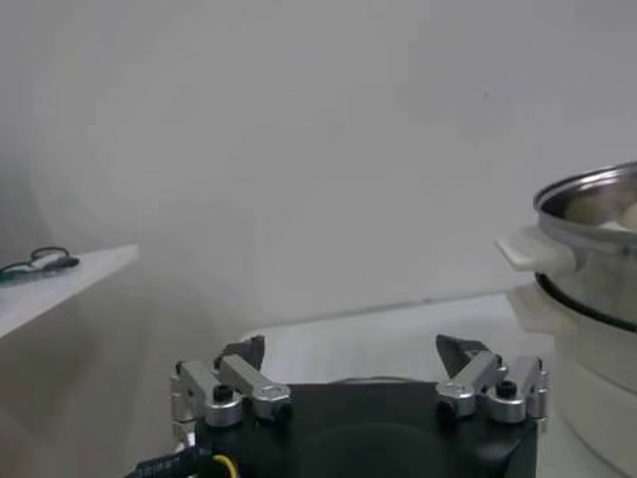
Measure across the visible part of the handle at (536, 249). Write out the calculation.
True size ≈ 6.8 cm
Edge pixels: (496, 244), (573, 254)
Size in the image = √((573 − 496)² + (254 − 244)²) = 78 px
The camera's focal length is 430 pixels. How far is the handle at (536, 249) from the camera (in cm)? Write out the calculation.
Depth = focal length × true size ÷ size in the image = 430 × 6.8 ÷ 78 = 37.5 cm
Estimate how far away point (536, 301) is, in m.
0.383
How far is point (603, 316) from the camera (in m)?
0.314
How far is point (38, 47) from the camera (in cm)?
68.9
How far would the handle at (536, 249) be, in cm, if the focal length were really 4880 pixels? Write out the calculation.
Depth = focal length × true size ÷ size in the image = 4880 × 6.8 ÷ 78 = 425.4 cm
